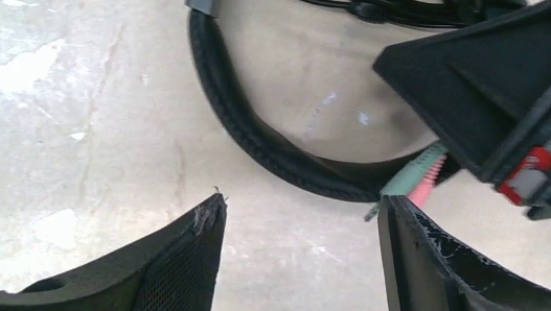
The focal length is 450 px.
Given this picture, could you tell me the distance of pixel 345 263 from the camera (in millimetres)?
243

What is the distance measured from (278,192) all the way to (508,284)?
0.513ft

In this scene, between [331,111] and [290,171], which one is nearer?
[290,171]

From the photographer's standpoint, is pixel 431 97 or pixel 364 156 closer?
pixel 431 97

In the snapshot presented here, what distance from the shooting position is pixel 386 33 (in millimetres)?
231

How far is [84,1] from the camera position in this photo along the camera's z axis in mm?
202

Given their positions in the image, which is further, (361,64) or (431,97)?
(361,64)

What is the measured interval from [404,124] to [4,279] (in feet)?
0.66

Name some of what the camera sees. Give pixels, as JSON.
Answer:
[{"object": "padded band", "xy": [226, 99]}]

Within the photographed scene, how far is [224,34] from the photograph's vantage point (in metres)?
0.21

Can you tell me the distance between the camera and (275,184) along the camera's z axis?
230 millimetres

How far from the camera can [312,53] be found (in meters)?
0.23

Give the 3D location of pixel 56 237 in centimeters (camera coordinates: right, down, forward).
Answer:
(-9.5, 3.6, 21.3)

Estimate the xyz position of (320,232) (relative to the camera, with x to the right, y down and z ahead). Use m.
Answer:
(0.024, 0.040, 0.238)

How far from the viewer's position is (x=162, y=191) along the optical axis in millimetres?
220

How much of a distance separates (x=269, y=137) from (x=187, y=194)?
48 millimetres

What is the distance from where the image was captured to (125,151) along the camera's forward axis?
21.4 centimetres

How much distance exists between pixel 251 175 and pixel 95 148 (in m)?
0.07
